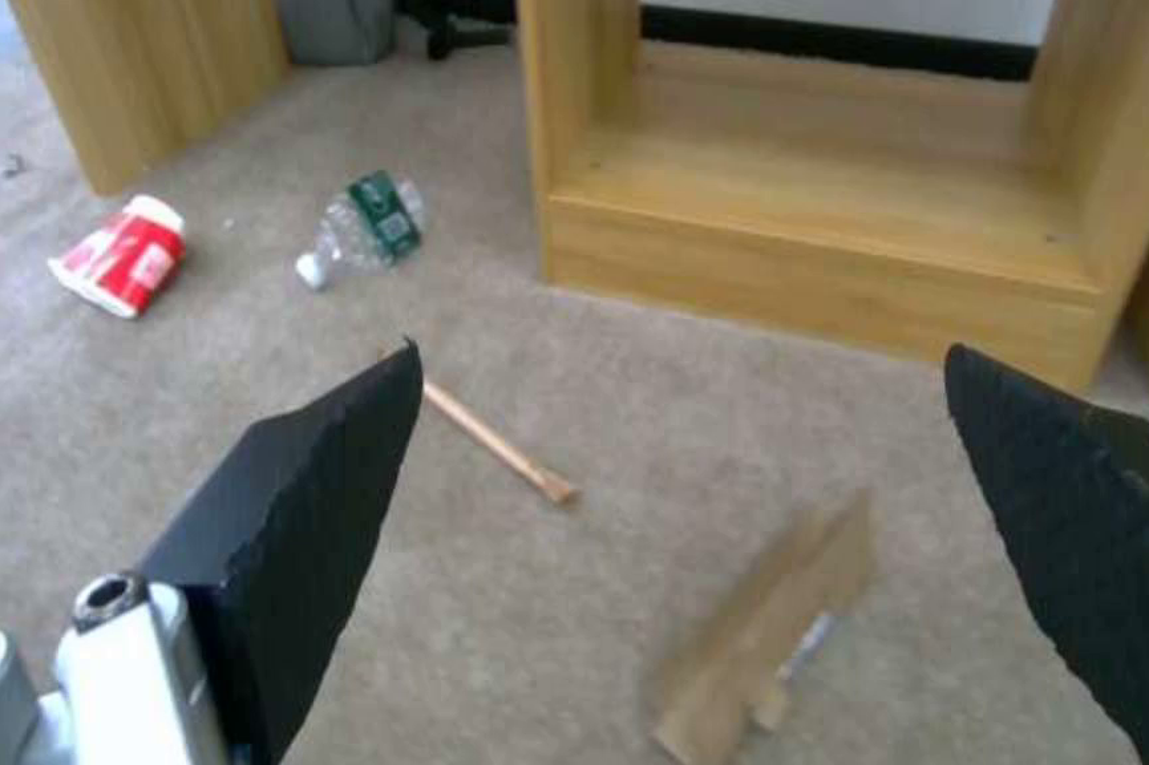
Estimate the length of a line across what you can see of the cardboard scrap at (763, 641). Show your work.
Real span ~ 21.3 cm
Opposite edges: (660, 746), (875, 529)
Span in pixels = sqrt((875 - 660)**2 + (746 - 529)**2) = 305 px
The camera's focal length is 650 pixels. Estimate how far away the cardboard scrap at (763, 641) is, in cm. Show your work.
Distance from the camera = focal length * real span / span in pixels = 650 * 21.3 / 305 = 45.4 cm
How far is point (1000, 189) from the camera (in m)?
0.70
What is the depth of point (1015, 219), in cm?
66.1
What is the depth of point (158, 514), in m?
0.55
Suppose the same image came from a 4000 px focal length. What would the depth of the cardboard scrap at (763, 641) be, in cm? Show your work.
Distance from the camera = focal length * real span / span in pixels = 4000 * 21.3 / 305 = 279.3 cm
